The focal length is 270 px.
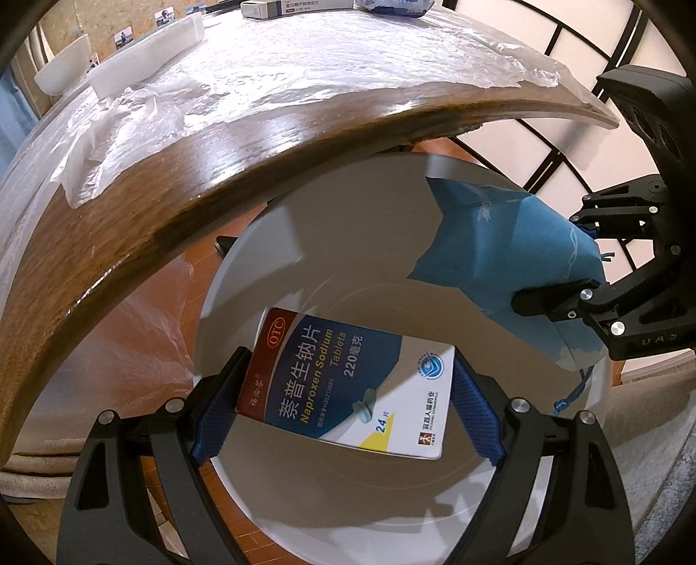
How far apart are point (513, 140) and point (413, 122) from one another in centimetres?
130.9

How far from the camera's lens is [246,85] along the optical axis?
6.2 centimetres

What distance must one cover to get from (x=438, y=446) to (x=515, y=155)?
1.358m

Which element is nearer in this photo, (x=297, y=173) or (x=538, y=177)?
(x=297, y=173)

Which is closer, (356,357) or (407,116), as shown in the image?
(407,116)

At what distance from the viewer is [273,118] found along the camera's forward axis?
57mm

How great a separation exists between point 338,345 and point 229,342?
6.3 cm

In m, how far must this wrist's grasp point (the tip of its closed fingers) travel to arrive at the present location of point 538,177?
1.314

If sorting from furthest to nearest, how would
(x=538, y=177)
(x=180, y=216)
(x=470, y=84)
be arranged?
(x=538, y=177), (x=470, y=84), (x=180, y=216)

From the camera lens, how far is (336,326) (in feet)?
0.312

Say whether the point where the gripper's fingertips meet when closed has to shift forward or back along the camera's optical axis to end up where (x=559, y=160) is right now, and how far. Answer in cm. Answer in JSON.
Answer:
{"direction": "forward", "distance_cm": 66.2}

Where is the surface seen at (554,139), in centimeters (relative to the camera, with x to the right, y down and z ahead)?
(89.4, -61.7, 75.1)

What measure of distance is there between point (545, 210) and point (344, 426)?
11.0 cm

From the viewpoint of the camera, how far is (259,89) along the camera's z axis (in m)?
0.061

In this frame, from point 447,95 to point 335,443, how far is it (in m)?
0.120

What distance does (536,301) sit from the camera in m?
0.089

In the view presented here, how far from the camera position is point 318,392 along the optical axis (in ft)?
0.273

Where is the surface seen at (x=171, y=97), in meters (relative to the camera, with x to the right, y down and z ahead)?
(-0.061, -0.065, 0.061)

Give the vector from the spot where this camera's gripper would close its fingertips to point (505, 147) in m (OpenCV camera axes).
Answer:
(0.763, -0.683, 0.862)

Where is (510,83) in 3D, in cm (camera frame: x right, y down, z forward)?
(8.2, -9.9, 8.5)

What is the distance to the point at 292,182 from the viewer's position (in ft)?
0.213

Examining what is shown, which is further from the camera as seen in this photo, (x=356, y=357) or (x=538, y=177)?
(x=538, y=177)

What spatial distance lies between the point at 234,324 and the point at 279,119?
100 millimetres

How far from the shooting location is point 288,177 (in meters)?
0.061

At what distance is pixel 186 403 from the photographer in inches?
2.64

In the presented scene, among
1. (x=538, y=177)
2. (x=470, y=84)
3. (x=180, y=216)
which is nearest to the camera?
(x=180, y=216)

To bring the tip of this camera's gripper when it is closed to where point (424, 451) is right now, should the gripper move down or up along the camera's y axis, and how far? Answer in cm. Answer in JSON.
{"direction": "down", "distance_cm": 1.9}
